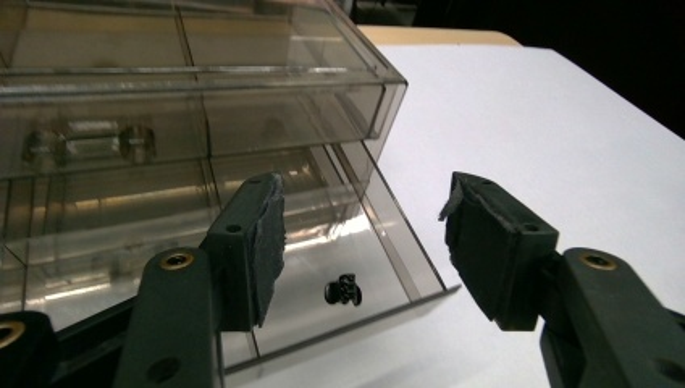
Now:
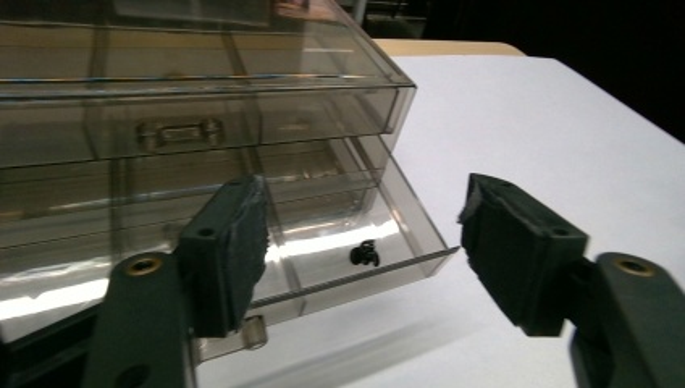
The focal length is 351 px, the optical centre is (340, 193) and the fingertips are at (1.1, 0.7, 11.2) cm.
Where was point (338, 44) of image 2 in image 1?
[316, 31]
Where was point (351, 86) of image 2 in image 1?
[332, 83]
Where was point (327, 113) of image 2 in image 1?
[304, 116]
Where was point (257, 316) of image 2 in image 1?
out of view
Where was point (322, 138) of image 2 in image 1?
[300, 146]
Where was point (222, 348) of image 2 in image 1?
out of view
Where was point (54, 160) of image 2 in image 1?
out of view
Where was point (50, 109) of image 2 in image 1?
out of view
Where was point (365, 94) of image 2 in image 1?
[347, 92]
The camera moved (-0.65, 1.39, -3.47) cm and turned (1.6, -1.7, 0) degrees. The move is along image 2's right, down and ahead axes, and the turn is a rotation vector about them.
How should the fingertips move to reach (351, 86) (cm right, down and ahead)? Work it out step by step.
In image 1: (332, 83)
Lens distortion: small
With the camera's turn undone = (332, 83) rotated by (-1.6, 1.7, 0) degrees = (342, 94)
Shift in x = 342 - 351 = -9 px, too small to triangulate
Depth ~ 17.1 cm
Right of the camera = (x - centre x) * depth / focal length = (351 - 340) * 17.1 / 351 = 0.5 cm
Down from the camera = (y - centre y) * depth / focal length = (86 - 193) * 17.1 / 351 = -5.2 cm
Offset = (right, down, depth) - fingertips = (0.5, -5.2, 17.1) - (1.1, 0.7, 11.2) = (-0.6, -5.9, 5.9) cm
Would the fingertips close on that exact spot? no
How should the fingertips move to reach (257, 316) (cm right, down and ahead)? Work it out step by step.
In image 1: out of view, so can't triangulate
Depth ~ 13.9 cm
Right of the camera = (x - centre x) * depth / focal length = (257 - 340) * 13.9 / 351 = -3.3 cm
Down from the camera = (y - centre y) * depth / focal length = (316 - 193) * 13.9 / 351 = 4.9 cm
Offset = (right, down, depth) - fingertips = (-3.3, 4.9, 13.9) - (1.1, 0.7, 11.2) = (-4.4, 4.2, 2.7) cm
Would the fingertips close on that exact spot? no
